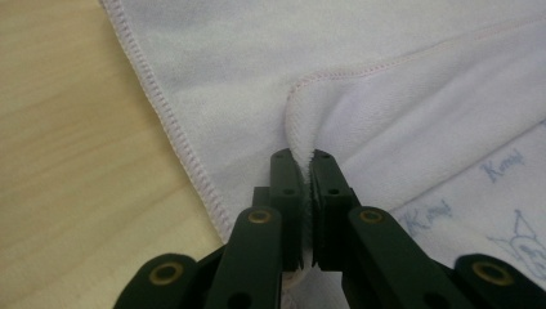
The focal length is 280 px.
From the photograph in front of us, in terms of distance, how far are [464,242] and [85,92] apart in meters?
0.177

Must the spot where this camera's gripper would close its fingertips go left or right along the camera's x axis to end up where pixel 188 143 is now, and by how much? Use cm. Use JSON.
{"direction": "left", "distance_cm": 3.9}

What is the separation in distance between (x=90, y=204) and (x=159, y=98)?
0.155 ft

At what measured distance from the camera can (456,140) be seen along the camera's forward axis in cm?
14.8

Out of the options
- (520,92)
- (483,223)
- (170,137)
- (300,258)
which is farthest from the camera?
(520,92)

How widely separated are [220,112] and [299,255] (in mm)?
64

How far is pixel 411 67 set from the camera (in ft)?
0.530

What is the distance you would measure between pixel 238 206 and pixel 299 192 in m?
0.027

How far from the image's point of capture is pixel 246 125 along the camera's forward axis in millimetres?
114

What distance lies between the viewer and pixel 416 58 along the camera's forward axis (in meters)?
0.166

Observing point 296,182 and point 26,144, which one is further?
point 26,144

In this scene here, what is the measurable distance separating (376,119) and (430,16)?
0.367ft

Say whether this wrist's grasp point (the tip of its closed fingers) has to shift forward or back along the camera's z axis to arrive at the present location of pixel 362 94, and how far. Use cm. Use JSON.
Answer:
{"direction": "forward", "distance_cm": 2.7}

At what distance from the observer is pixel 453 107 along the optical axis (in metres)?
0.162

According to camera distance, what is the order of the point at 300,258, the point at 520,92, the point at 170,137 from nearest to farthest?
the point at 300,258 < the point at 170,137 < the point at 520,92

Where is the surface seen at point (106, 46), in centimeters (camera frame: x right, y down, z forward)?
(-8.0, -5.2, 13.4)

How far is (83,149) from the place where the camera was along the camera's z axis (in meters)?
0.112

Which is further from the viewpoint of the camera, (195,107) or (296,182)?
(195,107)

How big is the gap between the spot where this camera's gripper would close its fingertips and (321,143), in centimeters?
1.9

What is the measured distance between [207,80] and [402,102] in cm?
9.9

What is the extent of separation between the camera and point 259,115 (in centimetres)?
11.9

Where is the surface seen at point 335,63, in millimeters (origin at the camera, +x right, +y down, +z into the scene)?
(34, -50, 153)

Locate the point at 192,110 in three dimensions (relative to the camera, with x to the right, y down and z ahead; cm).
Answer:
(-3.2, -1.8, 11.0)

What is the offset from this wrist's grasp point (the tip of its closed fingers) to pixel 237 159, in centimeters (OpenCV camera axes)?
(-2.3, -0.6, -0.7)

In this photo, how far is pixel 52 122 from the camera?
0.115m

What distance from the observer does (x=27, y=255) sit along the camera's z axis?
95mm
